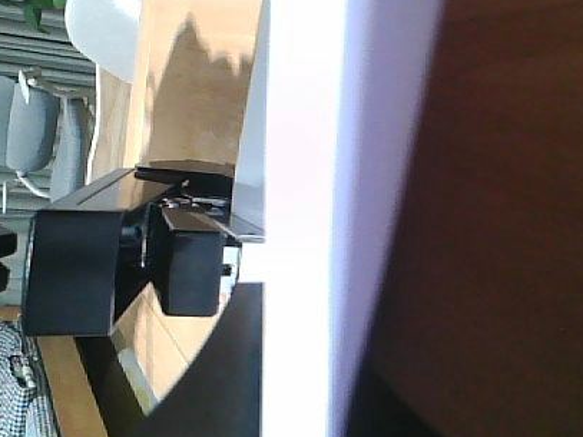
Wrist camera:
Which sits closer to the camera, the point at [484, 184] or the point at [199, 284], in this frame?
The point at [484, 184] is nearer the lens.
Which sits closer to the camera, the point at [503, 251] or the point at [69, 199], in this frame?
The point at [503, 251] is nearer the lens.
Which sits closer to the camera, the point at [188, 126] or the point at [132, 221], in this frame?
The point at [132, 221] is nearer the lens.
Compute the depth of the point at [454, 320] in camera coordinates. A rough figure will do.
The depth is 0.17 m.
